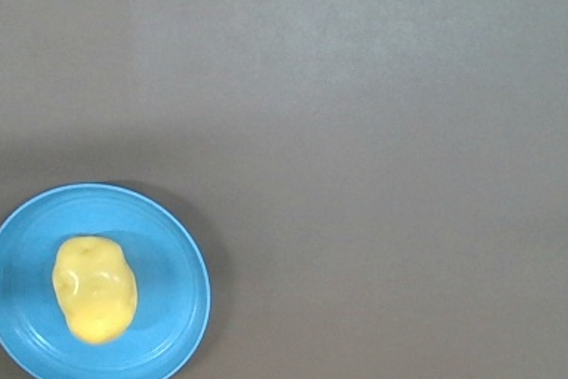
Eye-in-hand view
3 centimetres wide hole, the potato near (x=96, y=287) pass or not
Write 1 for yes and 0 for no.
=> 0
